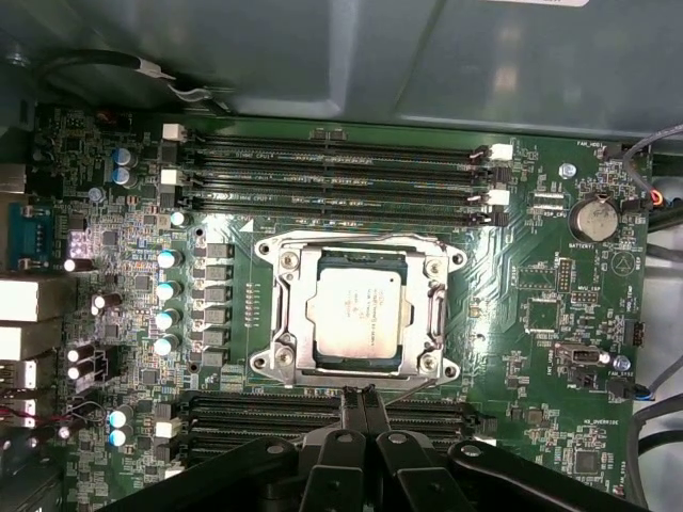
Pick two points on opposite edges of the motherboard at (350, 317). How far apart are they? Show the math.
Real size ≈ 28.1 cm
Edges: (78, 309), (642, 326)
Apparent size = √((642 − 78)² + (326 − 309)²) = 564 px
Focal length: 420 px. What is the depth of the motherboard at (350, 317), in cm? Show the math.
Depth = focal length × real size / apparent size = 420 × 28.1 / 564 = 20.9 cm
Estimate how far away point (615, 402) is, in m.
0.22
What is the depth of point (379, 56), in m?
0.14
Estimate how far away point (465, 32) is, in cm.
12.1
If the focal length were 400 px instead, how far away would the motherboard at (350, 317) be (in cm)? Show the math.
Depth = focal length × real size / apparent size = 400 × 28.1 / 564 = 19.9 cm
